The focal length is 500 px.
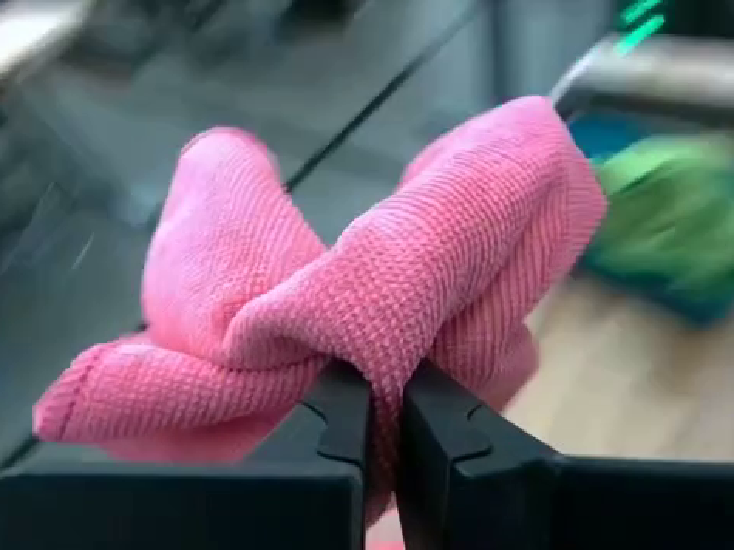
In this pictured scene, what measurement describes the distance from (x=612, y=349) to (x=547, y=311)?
0.076m

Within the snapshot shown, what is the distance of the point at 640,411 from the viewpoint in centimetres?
48.0

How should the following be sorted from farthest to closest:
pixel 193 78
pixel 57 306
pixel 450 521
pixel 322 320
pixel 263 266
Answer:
pixel 193 78 → pixel 57 306 → pixel 263 266 → pixel 322 320 → pixel 450 521

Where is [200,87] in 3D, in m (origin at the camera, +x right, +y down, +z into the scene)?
(-1.098, -1.233, 3.214)

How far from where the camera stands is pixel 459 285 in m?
0.101

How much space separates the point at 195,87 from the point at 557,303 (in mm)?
3233

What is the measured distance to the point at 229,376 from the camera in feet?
0.347

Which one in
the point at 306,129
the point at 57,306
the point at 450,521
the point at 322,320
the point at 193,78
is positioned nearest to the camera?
the point at 450,521

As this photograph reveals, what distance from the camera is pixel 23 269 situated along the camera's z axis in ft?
7.767

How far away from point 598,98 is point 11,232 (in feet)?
9.674

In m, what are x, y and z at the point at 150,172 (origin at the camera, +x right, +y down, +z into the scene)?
(-1.186, -0.563, 2.660)

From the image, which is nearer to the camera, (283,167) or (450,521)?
(450,521)

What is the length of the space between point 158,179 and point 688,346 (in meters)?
2.594

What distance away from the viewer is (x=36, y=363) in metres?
1.933

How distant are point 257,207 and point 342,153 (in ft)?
7.490

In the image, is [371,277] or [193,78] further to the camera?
[193,78]

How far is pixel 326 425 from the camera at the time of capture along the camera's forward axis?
0.067 meters

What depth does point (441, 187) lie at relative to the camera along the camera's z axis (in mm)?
105

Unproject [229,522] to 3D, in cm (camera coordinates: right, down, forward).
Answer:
(-1.0, 1.7, 3.4)

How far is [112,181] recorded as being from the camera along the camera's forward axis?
8.854ft

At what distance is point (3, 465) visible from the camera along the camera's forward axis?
1.652 m

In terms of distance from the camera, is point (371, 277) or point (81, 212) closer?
point (371, 277)

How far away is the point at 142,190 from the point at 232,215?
2.715 meters
